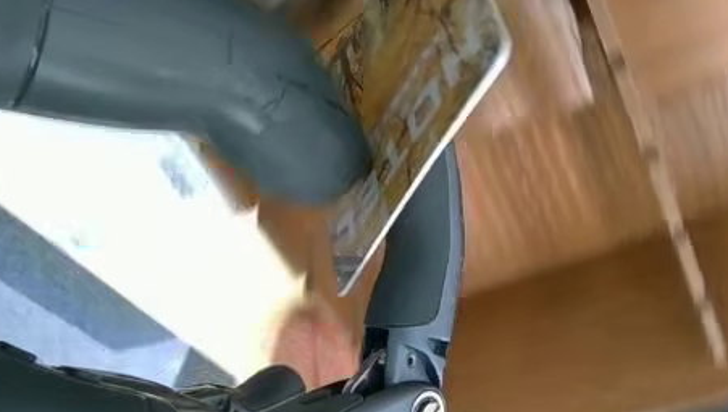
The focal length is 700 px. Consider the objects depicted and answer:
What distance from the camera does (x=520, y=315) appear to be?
9.82 inches

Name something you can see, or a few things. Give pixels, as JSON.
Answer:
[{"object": "room key", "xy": [410, 62]}]

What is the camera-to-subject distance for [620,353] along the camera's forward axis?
22.4 cm

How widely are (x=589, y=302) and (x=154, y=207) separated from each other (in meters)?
0.177

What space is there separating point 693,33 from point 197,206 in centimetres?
19.6

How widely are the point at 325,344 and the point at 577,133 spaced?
0.765ft

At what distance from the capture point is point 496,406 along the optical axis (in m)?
0.235

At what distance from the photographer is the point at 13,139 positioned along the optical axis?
255 mm

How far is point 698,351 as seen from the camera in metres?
0.213

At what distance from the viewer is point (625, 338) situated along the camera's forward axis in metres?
0.225

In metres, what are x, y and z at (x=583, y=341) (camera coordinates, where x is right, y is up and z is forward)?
(0.075, -0.046, 0.232)

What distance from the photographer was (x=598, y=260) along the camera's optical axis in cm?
24.6

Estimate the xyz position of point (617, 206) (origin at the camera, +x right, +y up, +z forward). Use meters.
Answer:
(0.087, 0.000, 0.236)

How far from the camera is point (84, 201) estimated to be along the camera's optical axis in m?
0.285
